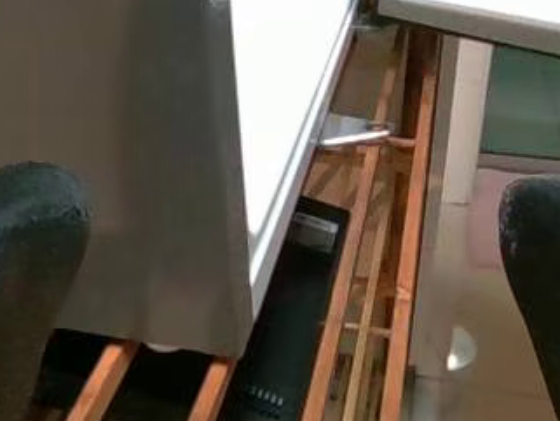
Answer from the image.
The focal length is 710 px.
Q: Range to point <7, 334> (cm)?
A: 7.4 centimetres
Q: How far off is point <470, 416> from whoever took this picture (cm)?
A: 99.5 centimetres
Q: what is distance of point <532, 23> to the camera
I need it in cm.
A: 47.7 centimetres
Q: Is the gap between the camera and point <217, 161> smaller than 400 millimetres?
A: yes
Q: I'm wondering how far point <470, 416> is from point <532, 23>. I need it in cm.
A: 65.6 centimetres
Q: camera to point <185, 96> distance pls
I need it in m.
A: 0.243 metres
